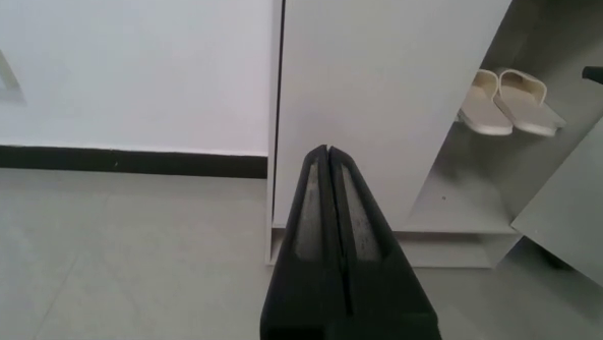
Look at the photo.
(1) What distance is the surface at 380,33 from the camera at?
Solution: Roughly 39.3cm.
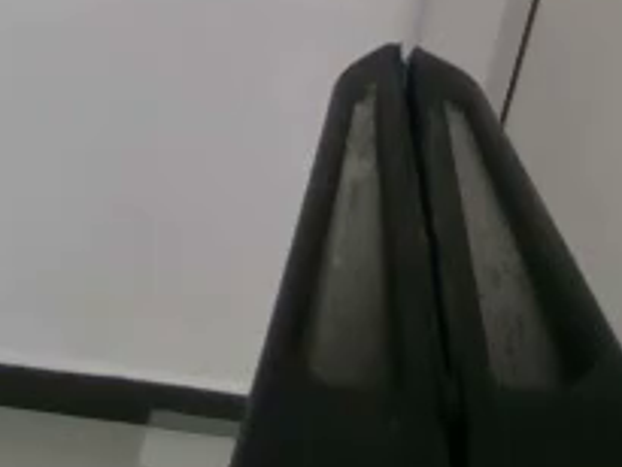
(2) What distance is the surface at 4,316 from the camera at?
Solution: Roughly 100.2cm.
